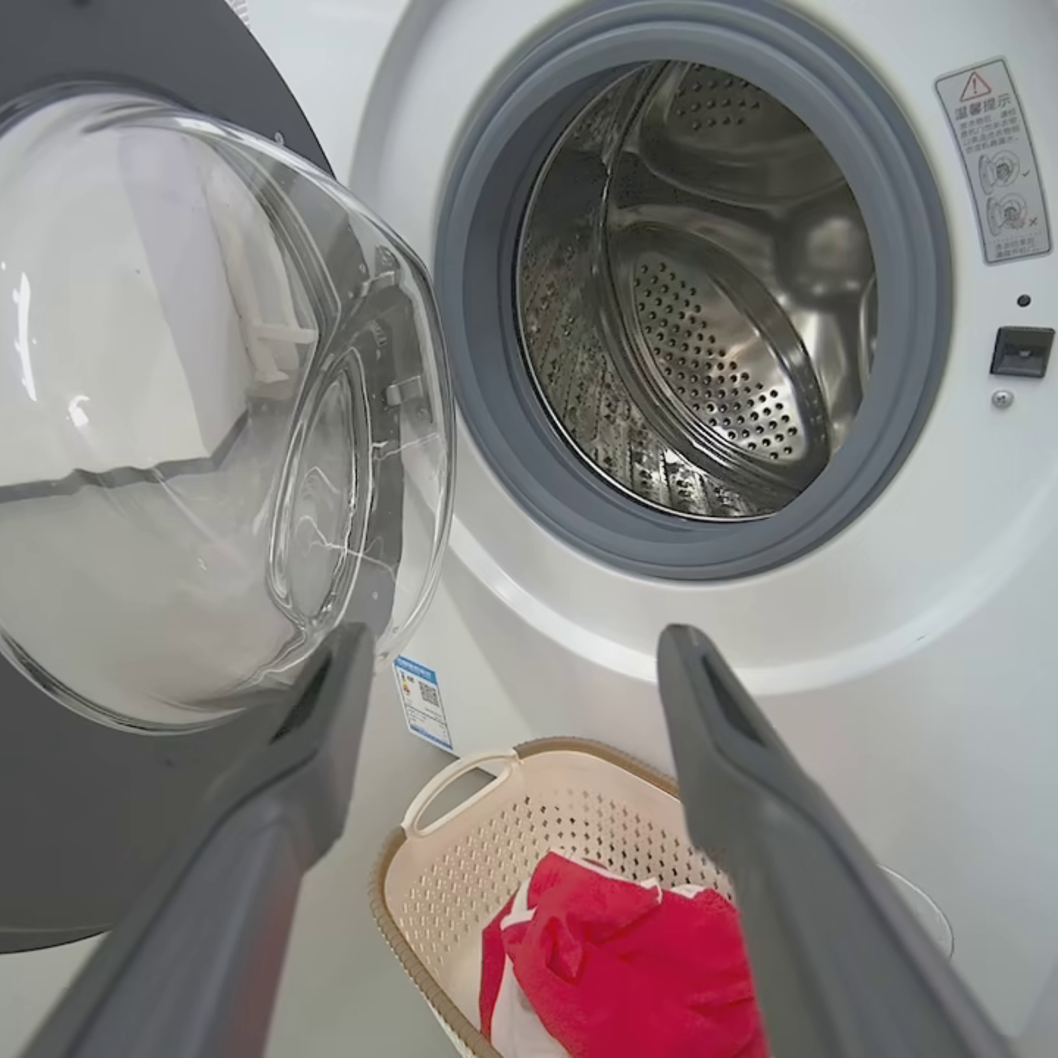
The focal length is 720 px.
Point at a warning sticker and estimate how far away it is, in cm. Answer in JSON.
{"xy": [979, 97], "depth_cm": 28.4}
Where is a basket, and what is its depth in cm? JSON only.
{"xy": [581, 803], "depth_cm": 58.6}
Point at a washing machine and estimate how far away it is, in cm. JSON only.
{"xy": [835, 276], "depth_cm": 65.1}
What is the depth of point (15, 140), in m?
0.237
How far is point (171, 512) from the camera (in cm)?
28.4
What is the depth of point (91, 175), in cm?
25.2
